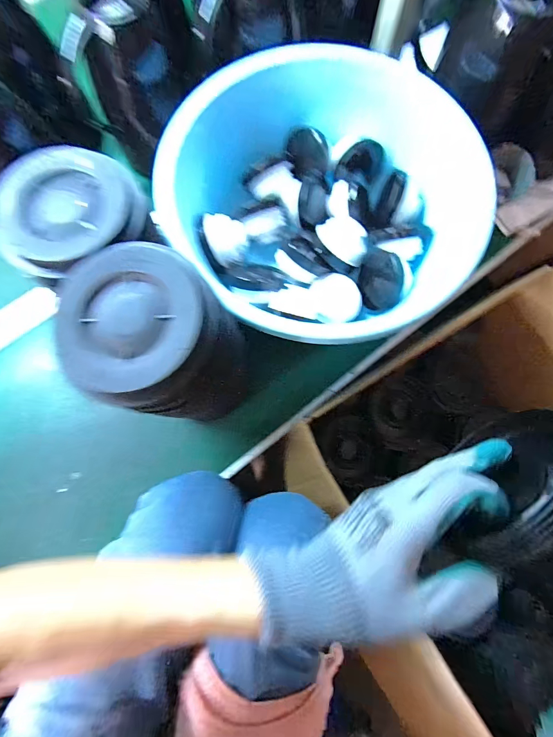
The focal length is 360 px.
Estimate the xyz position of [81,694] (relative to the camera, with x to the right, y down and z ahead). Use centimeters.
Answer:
(-16.8, 28.0, 30.8)

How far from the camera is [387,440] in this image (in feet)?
2.212

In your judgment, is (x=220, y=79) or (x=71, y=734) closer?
(x=71, y=734)

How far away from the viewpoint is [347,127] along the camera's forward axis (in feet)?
1.665

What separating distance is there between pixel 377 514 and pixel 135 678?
275mm

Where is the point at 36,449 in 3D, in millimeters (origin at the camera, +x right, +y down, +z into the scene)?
(-317, 108, 474)

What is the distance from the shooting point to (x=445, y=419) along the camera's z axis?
25.25 inches

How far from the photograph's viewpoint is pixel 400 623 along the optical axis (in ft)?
0.689

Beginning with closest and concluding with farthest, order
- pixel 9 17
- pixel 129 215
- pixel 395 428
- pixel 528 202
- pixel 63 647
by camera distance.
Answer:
pixel 63 647
pixel 129 215
pixel 9 17
pixel 528 202
pixel 395 428

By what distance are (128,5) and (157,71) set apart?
0.201 ft

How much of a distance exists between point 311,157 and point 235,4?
0.186m

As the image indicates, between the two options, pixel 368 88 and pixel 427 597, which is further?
pixel 368 88

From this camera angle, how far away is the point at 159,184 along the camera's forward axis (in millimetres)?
412

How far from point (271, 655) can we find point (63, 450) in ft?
1.143

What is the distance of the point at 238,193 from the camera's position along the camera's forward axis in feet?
1.668

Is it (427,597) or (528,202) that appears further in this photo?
(528,202)

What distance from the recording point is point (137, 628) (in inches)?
8.40

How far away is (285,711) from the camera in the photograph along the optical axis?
0.305 meters

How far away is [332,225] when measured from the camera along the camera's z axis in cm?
47.5

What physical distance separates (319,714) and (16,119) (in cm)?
70.7

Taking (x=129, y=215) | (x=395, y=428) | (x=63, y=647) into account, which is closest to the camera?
(x=63, y=647)

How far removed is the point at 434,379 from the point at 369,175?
366mm

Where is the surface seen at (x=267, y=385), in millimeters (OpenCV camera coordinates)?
(-13, 23, 489)
